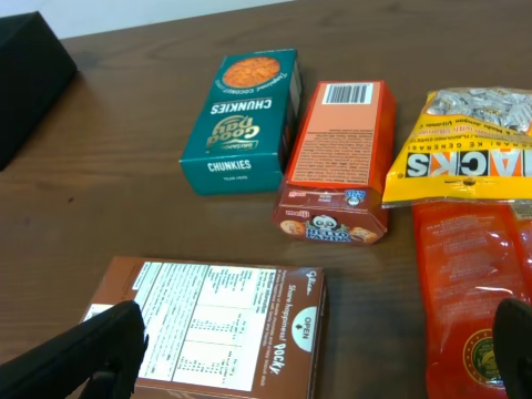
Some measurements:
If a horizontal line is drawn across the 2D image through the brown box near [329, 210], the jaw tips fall below it.
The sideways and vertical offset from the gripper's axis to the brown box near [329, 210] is 1.0 cm right and 3.2 cm down.
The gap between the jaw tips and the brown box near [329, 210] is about 14.1 cm.
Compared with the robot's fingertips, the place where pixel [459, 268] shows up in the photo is higher.
